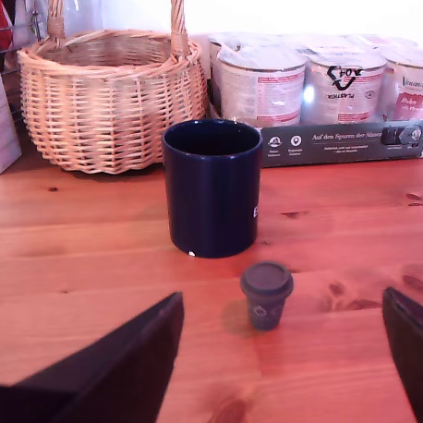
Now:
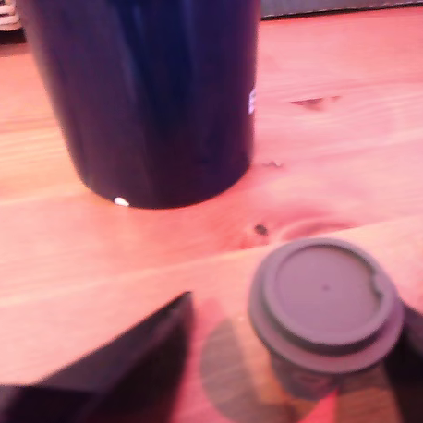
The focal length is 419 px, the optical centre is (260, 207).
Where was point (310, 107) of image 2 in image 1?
[290, 216]
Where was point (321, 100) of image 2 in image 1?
[297, 213]
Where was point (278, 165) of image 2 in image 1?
[267, 243]
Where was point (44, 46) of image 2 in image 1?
[174, 187]
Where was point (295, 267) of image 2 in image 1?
[257, 269]
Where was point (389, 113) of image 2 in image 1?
[332, 222]
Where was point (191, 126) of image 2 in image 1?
[226, 221]
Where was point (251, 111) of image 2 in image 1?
[254, 216]
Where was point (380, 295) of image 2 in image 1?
[284, 278]
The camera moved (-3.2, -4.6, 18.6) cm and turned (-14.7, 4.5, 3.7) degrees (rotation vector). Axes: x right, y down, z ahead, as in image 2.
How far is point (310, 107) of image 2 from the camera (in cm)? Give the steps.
Match in image 1: (290, 216)
Lens distortion: small
Without the rotation = (290, 216) rotated by (14.7, -4.5, -3.7) degrees = (254, 106)
Shift in x = 254 - 310 = -56 px
Pixels from centre = 254 - 260 = -6 px
Depth = (focal length × move right - pixels from centre × move ahead) / shift = (419 × (-3.2) - (-6) × 18.6) / (-56) = (-1340.8 - (-111.6)) / (-56) = -1229.2 / (-56) = 21.9 cm
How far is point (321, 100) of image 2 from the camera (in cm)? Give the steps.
Match in image 1: (297, 213)
Lens distortion: small
Without the rotation = (297, 213) rotated by (14.7, -4.5, -3.7) degrees = (261, 102)
Shift in x = 261 - 321 = -60 px
Pixels from centre = 261 - 260 = 1 px
Depth = (focal length × move right - pixels from centre × move ahead) / shift = (419 × (-3.2) - 1 × 18.6) / (-60) = (-1340.8 - 18.6) / (-60) = -1359.4 / (-60) = 22.7 cm
